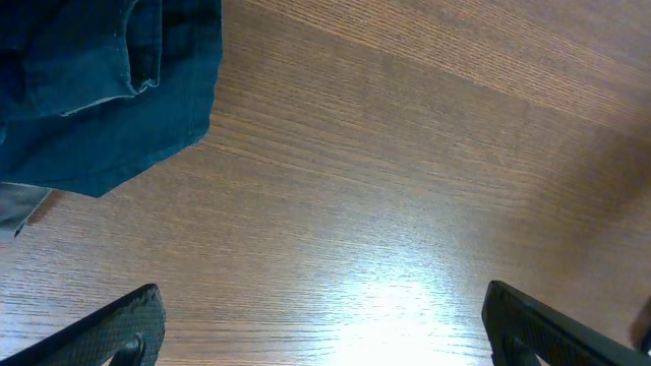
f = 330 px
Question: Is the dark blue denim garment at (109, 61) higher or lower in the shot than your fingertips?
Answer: In the shot, the dark blue denim garment at (109, 61) appears higher than the fingertips.

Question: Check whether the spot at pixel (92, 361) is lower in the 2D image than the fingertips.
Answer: Yes.

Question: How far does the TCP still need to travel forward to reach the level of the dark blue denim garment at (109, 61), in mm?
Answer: Roughly 53 millimetres ahead of the tips.

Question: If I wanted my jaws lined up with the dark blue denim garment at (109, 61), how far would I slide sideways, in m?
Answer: About 0.077 metres left, I think.

